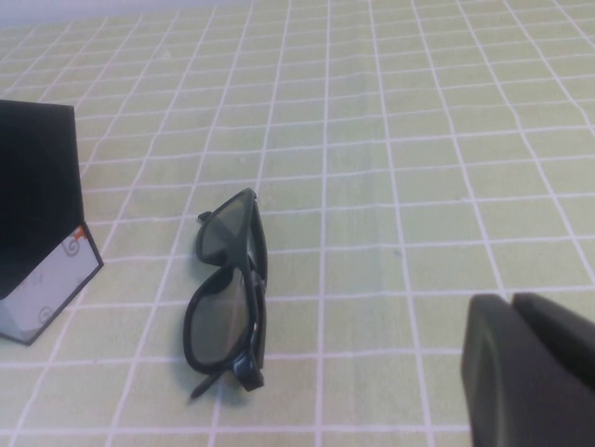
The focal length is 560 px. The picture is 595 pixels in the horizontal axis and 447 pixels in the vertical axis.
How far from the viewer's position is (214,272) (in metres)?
0.35

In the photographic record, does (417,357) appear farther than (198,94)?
No

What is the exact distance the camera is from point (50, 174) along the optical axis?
13.18 inches

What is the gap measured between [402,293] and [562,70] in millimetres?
328

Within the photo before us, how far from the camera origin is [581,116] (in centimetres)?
45.6

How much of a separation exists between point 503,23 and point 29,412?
1.946 feet

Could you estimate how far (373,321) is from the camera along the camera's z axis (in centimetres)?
31.1

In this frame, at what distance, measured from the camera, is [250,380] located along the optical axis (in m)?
0.27

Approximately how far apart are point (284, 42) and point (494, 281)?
1.433 feet

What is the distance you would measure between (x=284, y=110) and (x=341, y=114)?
0.181ft

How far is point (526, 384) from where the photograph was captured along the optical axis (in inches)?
3.01

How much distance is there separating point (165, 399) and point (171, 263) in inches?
4.14

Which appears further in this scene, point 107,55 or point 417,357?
point 107,55

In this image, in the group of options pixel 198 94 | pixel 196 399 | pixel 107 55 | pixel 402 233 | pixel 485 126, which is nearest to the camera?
pixel 196 399

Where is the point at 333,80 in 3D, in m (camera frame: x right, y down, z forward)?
(0.038, -0.155, 0.565)

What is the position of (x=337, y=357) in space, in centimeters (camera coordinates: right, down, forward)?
(2.2, 6.3, 29.5)

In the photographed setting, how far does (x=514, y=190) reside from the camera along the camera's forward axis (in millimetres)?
391

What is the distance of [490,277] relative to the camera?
12.95 inches

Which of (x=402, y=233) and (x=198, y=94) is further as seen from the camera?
(x=198, y=94)

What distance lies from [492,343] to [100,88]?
60.2 centimetres

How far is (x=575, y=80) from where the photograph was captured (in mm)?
505

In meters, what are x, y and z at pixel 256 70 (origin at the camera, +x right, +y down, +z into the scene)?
(-0.042, -0.177, 0.606)

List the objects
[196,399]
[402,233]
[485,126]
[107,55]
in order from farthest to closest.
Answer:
[107,55] > [485,126] > [402,233] > [196,399]
